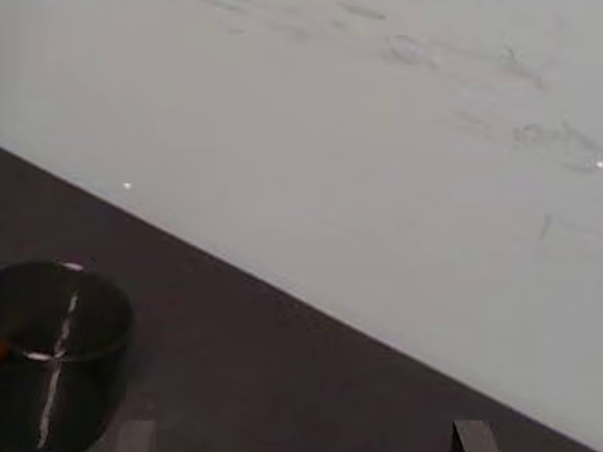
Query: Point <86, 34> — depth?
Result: roughly 475 millimetres
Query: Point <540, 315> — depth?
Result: roughly 429 millimetres
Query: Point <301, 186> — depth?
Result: roughly 455 millimetres
